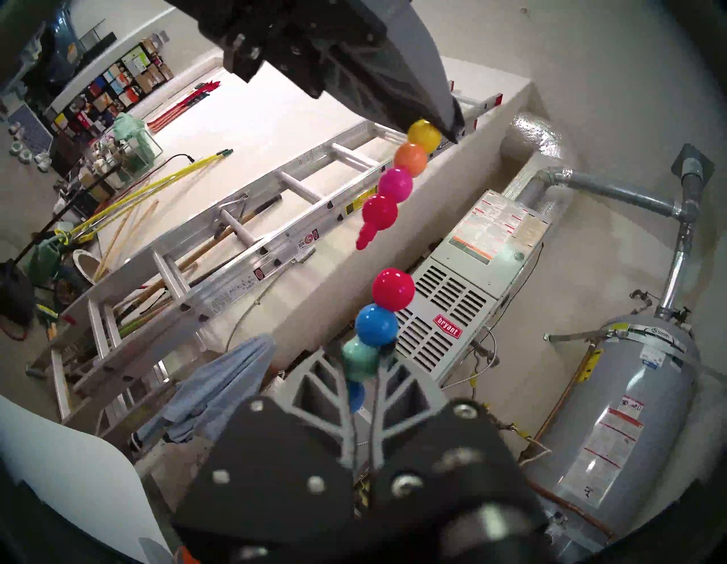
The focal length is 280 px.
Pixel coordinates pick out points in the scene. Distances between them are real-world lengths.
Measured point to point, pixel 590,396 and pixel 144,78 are 549.3 cm apart.
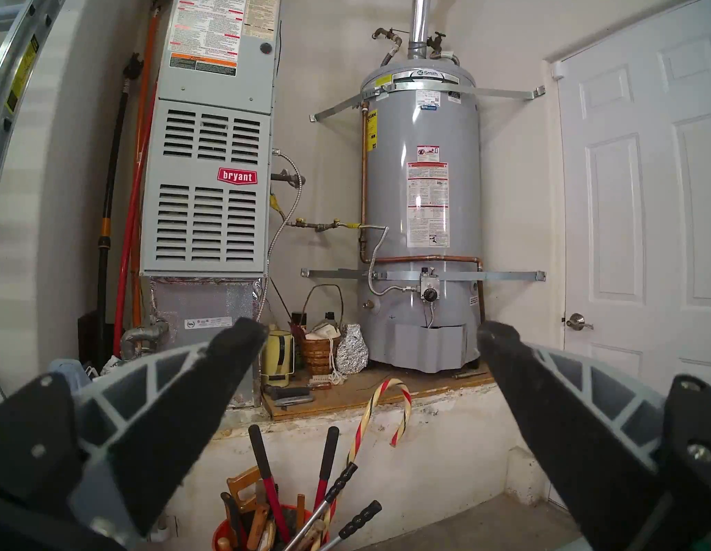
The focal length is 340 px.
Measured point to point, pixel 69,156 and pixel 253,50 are 67.7 cm apart.
